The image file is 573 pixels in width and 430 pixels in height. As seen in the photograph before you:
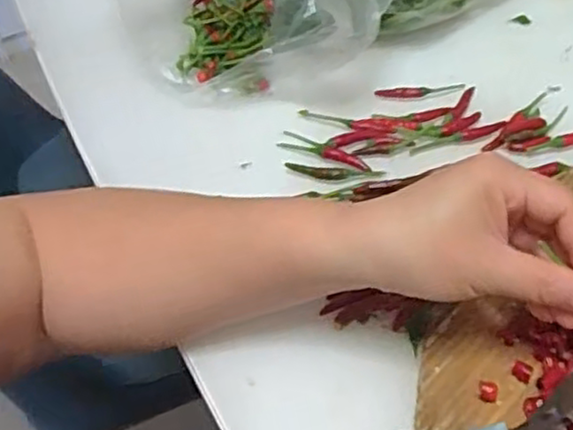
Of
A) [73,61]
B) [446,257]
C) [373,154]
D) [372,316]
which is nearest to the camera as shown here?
[446,257]

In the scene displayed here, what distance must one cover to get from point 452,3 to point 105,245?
0.358m

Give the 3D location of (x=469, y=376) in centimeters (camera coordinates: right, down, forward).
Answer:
(10.1, 8.7, 38.2)

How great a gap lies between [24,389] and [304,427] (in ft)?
1.475

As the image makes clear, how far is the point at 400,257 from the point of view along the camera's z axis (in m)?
0.337

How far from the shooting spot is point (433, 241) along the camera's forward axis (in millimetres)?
331

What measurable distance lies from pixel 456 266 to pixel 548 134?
22.3cm

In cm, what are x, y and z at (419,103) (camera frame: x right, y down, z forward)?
(10.5, -8.8, 53.7)

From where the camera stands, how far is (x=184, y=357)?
1.389ft

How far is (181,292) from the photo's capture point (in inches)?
15.16

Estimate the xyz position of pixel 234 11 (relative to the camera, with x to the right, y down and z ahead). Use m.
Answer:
(-0.044, -0.173, 0.581)

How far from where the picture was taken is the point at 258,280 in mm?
370

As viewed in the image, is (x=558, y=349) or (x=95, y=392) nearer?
(x=558, y=349)

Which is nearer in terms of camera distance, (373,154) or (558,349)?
(558,349)

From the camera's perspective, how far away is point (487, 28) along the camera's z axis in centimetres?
59.5

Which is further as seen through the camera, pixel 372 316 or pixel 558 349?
pixel 372 316

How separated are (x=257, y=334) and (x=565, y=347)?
0.582 ft

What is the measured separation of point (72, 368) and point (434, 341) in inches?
18.45

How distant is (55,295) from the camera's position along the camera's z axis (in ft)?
1.279

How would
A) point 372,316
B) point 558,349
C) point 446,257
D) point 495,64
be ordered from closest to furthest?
point 446,257 < point 558,349 < point 372,316 < point 495,64

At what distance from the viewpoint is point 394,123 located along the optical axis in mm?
523

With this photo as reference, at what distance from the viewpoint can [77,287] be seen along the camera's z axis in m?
0.390

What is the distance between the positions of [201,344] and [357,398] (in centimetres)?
9.9
